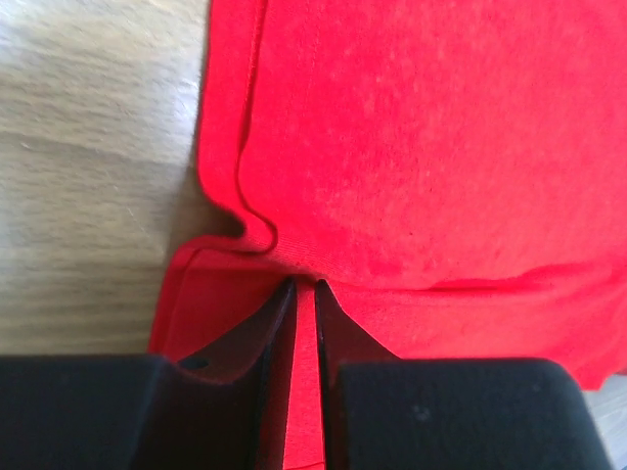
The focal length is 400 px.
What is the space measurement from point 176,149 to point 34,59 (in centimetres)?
3.8

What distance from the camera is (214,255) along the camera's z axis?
132 millimetres

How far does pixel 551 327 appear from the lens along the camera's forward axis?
0.928 ft

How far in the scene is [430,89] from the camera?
163 millimetres

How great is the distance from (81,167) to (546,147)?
224 mm

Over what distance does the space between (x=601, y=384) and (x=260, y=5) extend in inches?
16.96

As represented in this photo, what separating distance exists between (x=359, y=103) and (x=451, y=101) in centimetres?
5.0

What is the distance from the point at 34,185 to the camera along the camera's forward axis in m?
0.102

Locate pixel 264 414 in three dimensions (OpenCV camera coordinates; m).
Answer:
(-0.010, 0.037, 0.082)

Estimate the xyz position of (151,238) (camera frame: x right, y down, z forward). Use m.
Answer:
(-0.049, 0.001, 0.121)

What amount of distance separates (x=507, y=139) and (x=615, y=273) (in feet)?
0.647

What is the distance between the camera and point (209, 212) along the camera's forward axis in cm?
12.9

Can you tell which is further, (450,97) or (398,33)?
(450,97)

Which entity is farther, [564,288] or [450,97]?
[564,288]

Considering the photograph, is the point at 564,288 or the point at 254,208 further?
the point at 564,288

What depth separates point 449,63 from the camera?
6.47 inches

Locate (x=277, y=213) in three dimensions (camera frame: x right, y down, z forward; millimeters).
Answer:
(-12, -8, 140)

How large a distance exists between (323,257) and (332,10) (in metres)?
0.086

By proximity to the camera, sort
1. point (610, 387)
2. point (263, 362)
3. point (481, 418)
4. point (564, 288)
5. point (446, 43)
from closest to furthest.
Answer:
point (481, 418) → point (263, 362) → point (446, 43) → point (564, 288) → point (610, 387)

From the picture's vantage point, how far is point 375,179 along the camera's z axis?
0.163 metres

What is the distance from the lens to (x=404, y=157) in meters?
0.168

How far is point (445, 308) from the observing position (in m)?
0.209

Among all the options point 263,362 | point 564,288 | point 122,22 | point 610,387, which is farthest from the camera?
point 610,387
